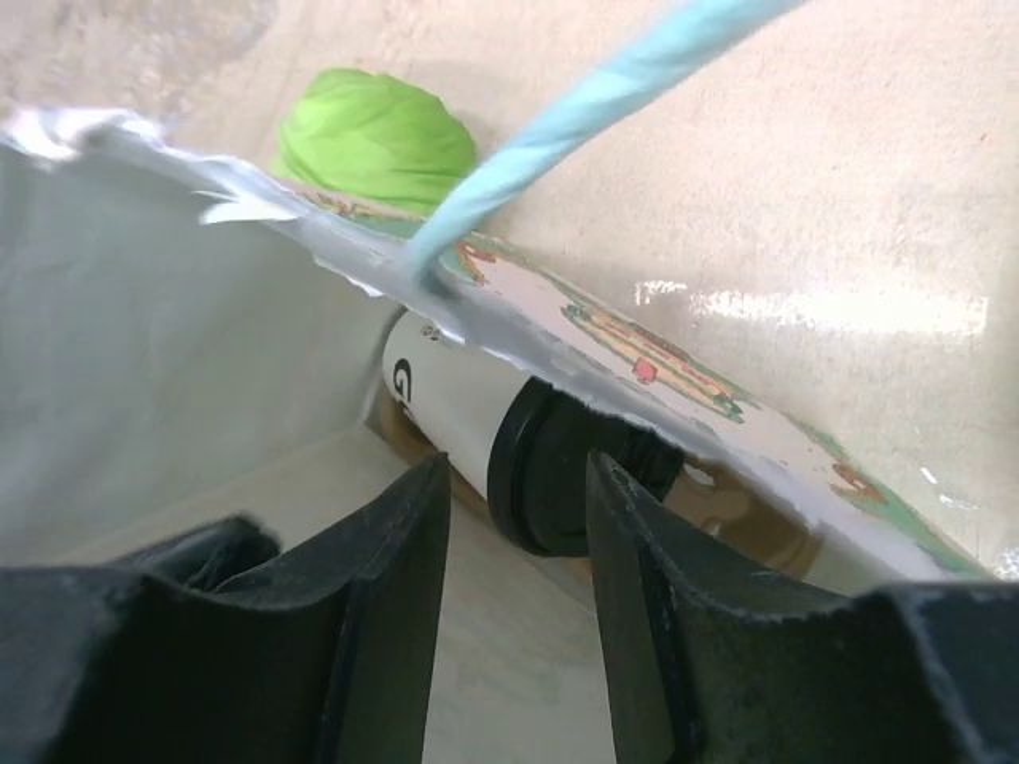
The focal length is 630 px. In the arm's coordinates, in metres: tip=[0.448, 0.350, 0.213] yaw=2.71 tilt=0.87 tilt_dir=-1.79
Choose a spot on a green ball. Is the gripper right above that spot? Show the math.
Green ball: pixel (370, 136)
Going straight down, the gripper lands at: (562, 438)
Error right in the picture ≈ -0.089 m
Error up in the picture ≈ 0.121 m
Picture right, in the arm's axes = (cos(yaw), sin(yaw)) = (cos(2.71), sin(2.71)) = (-0.908, 0.418)
Picture up, in the arm's axes = (-sin(yaw), cos(yaw)) = (-0.418, -0.908)
Move = error right × picture right + error up × picture up = -0.089 × (-0.908, 0.418) + 0.121 × (-0.418, -0.908) = (0.030, -0.147) m
New position = tip + move = (0.448, 0.350) + (0.030, -0.147) = (0.478, 0.203) m
Distance to move = √(0.030² + (-0.147)²) = 0.150 m
Lined up (within 0.02 m)? 0.150 ≥ 0.02, so no
